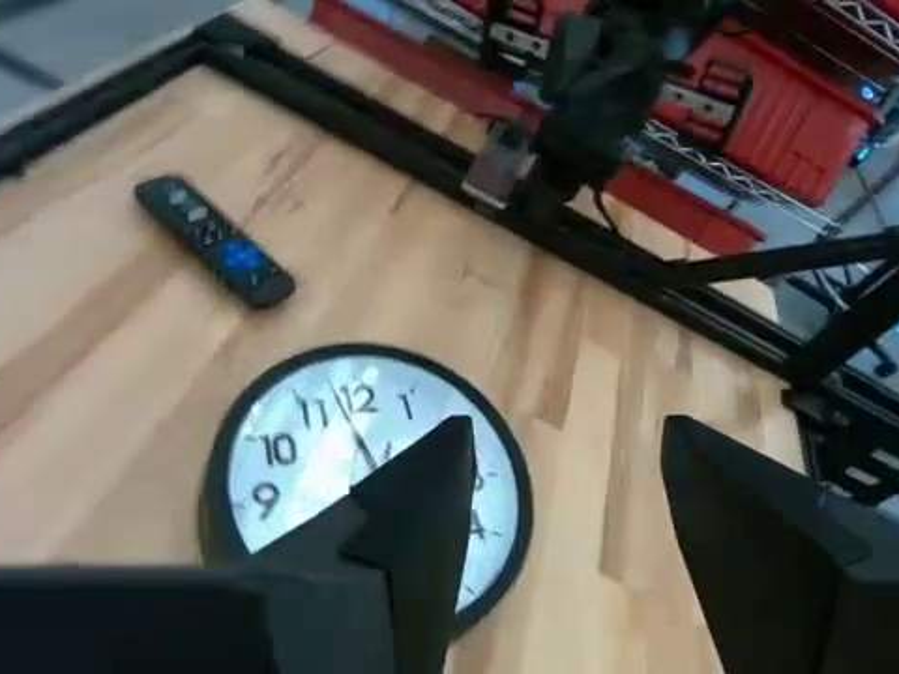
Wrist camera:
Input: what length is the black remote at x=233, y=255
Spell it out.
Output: Fourteen centimetres
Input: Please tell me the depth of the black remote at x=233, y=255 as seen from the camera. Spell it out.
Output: Forty-six centimetres
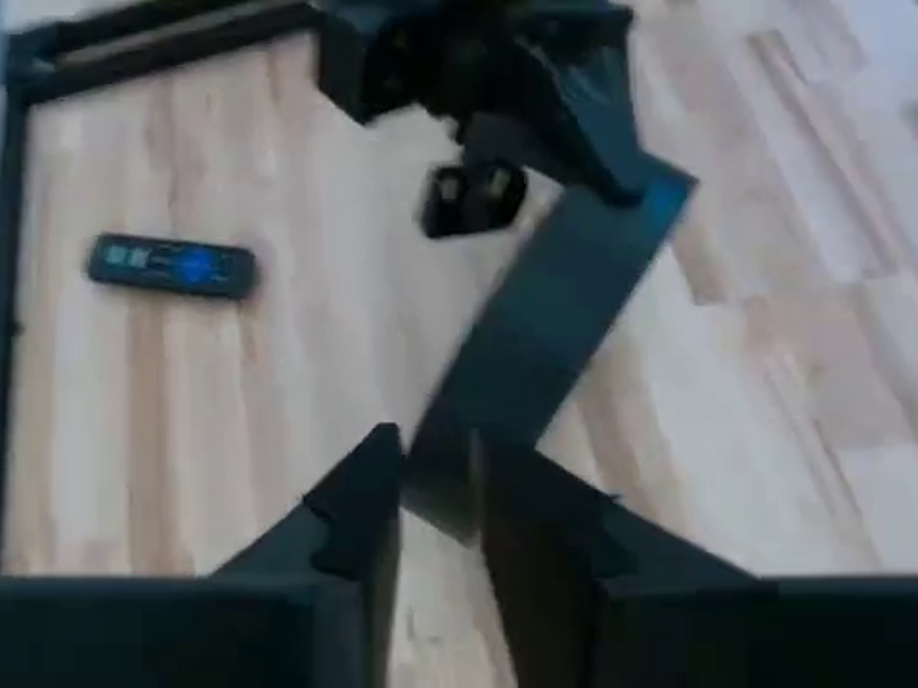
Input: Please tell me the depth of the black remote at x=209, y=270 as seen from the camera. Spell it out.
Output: Forty-six centimetres
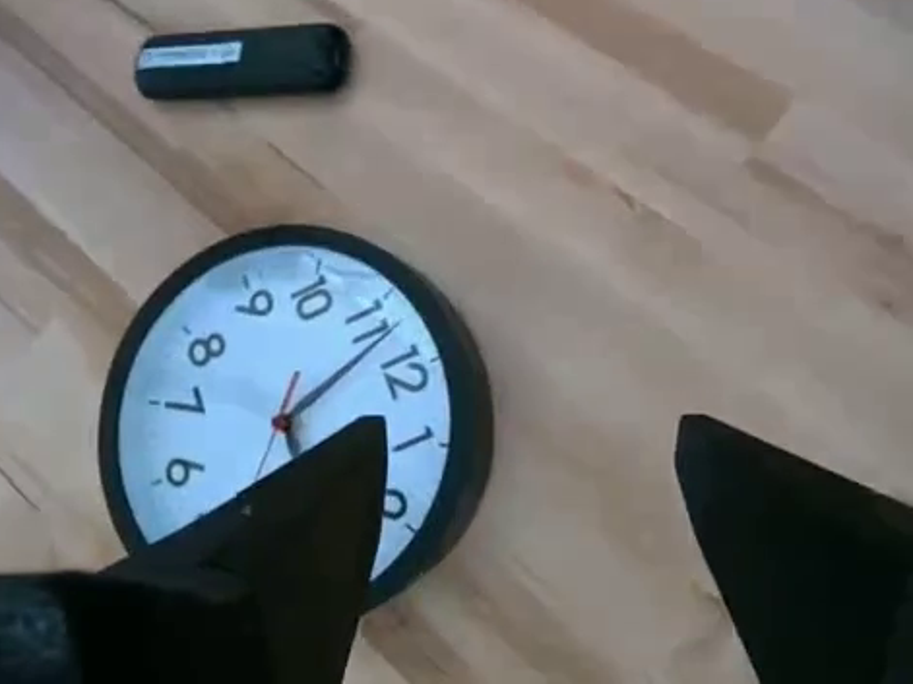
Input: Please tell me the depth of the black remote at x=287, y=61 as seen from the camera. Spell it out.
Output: Thirty-six centimetres
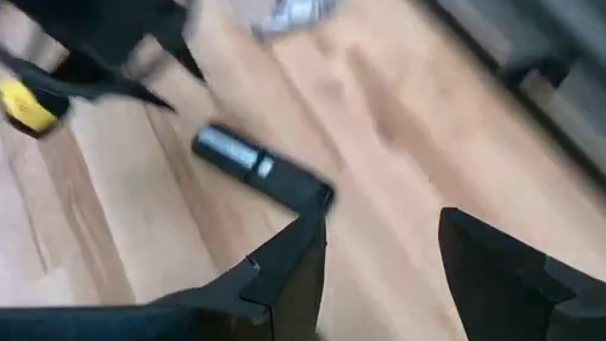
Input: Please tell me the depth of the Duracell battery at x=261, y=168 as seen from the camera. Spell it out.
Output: Thirty-six centimetres
